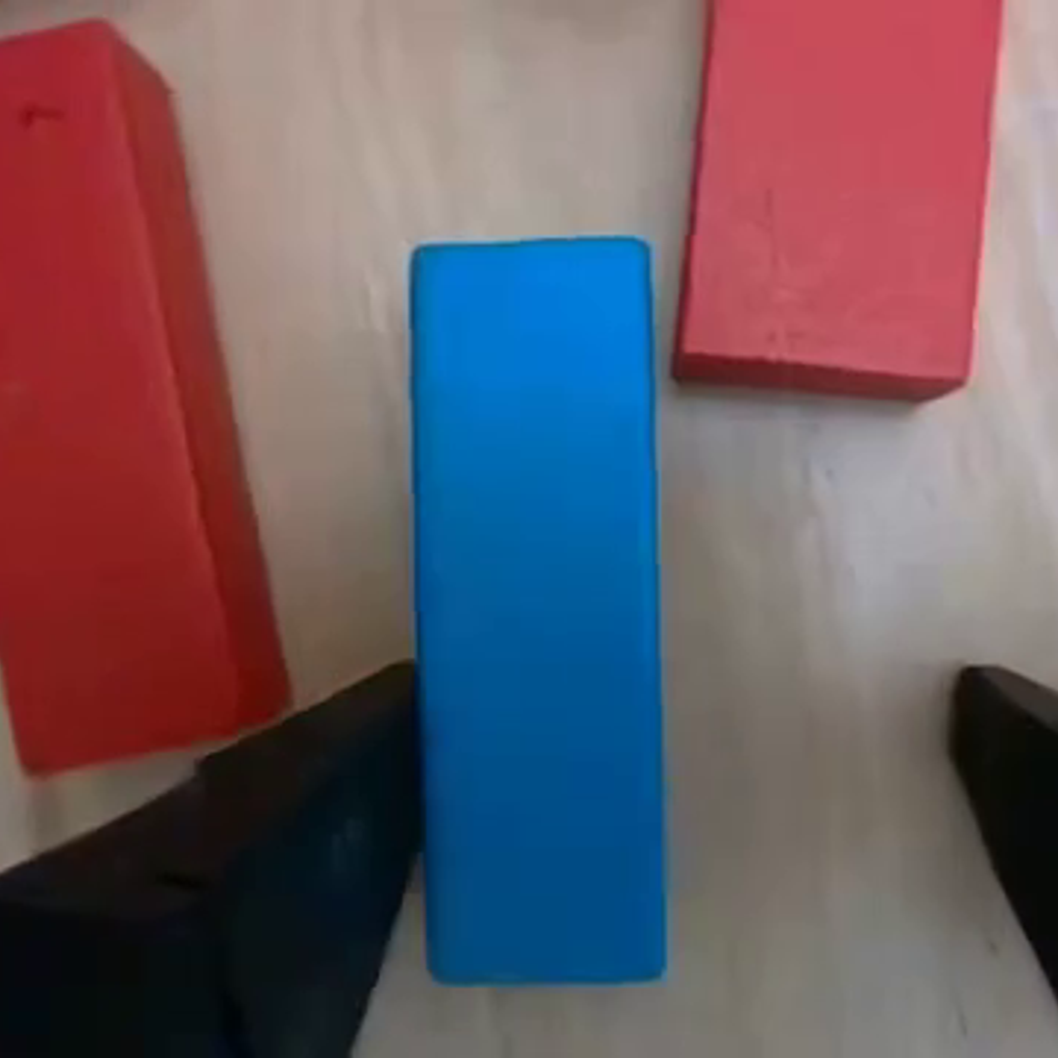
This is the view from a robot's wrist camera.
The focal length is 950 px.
(1) In the wrist camera image, does the red block located at (83, 545) need to be moved right or left to be at the single blue block located at (530, 601)?
Solution: Right.
(2) Quick one: the single blue block located at (530, 601) narrower than 0.9 cm?
Solution: No.
